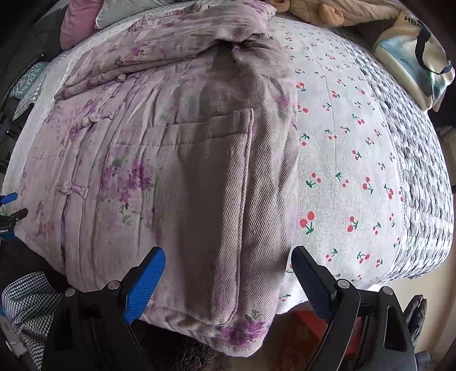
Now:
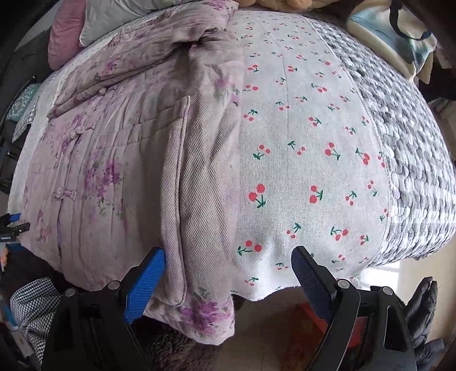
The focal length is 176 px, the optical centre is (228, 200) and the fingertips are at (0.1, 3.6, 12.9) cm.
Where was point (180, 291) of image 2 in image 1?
[228, 313]
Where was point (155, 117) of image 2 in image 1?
[199, 120]
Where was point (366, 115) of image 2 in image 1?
[393, 151]
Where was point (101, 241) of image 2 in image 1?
[123, 252]
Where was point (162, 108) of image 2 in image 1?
[210, 113]
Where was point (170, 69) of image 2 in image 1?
[208, 67]
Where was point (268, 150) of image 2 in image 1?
[319, 179]
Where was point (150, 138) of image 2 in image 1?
[195, 144]
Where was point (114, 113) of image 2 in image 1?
[140, 105]
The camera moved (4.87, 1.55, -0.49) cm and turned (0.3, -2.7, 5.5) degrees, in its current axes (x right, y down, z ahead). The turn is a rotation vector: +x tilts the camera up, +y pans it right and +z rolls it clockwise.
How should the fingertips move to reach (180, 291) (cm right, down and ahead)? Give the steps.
Match in image 1: (228, 313)
Lens distortion: too large to triangulate
Depth by eye ≈ 11.3 cm
Right of the camera ≈ -3.6 cm
Down from the camera ≈ 6.7 cm
From the fingertips = (right, down, depth) - fingertips = (-3.6, 6.7, 11.3) - (0.1, 3.6, 12.9) = (-3.7, 3.1, -1.6) cm
Would the fingertips close on that exact spot? no
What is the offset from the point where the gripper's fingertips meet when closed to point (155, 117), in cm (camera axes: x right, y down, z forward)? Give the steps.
Match in image 1: (199, 120)
Lens distortion: too large to triangulate
Depth by eye ≈ 15.5 cm
Right of the camera ≈ -7.5 cm
Down from the camera ≈ -8.6 cm
From the fingertips = (right, down, depth) - fingertips = (-7.5, -8.6, 15.5) - (0.1, 3.6, 12.9) = (-7.6, -12.2, 2.6) cm
Would the fingertips close on that exact spot? no
